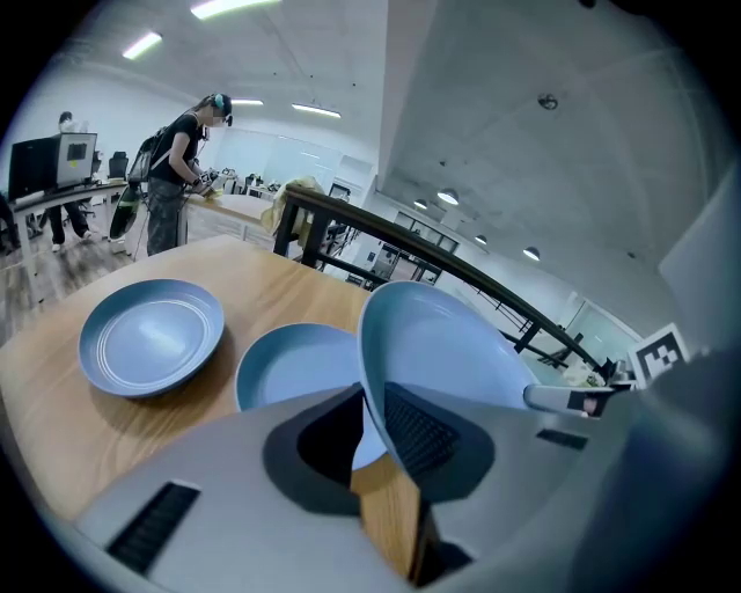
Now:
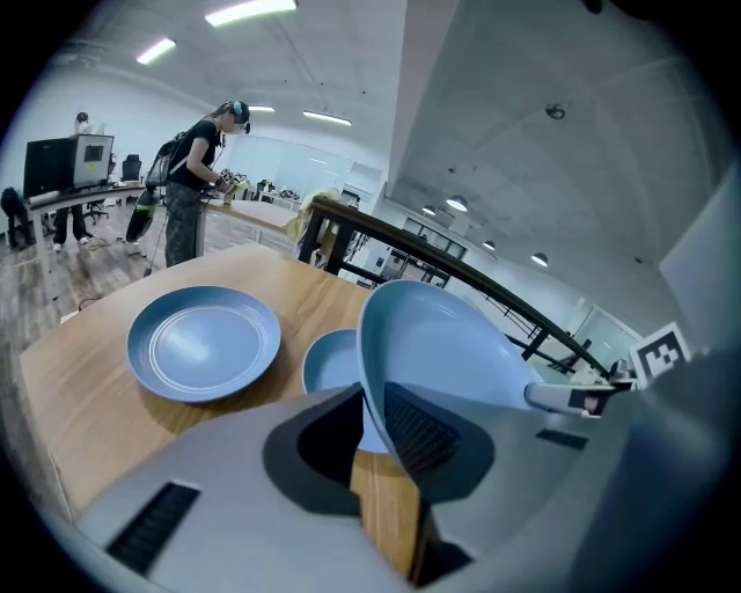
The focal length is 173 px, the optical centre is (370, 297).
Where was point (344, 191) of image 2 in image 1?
[334, 185]
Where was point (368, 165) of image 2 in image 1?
[358, 158]
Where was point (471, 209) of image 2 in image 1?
[463, 202]
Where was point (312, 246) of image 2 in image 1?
[287, 237]
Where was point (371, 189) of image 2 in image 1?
[361, 182]
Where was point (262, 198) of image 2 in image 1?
[250, 192]
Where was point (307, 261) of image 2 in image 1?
[283, 253]
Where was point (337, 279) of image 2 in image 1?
[310, 271]
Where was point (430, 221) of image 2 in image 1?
[421, 215]
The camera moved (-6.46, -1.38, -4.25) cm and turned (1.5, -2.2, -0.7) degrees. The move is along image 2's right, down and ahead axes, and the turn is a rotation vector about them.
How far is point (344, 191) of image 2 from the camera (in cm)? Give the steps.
In image 1: (334, 185)
Lens distortion: too large to triangulate
Estimated depth ≈ 448.2 cm
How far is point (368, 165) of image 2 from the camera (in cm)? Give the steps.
In image 1: (358, 158)
Lens distortion: too large to triangulate
Estimated depth ≈ 397.6 cm
